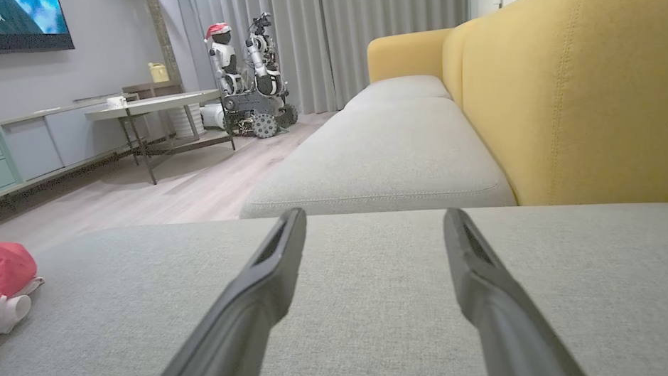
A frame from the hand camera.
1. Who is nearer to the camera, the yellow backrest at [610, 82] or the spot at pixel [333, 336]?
the spot at pixel [333, 336]
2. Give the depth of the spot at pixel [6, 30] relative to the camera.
223.6cm
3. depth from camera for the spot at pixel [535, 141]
56.4cm
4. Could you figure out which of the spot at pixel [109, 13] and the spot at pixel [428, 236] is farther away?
the spot at pixel [109, 13]
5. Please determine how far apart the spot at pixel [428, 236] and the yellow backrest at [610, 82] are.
35.6cm
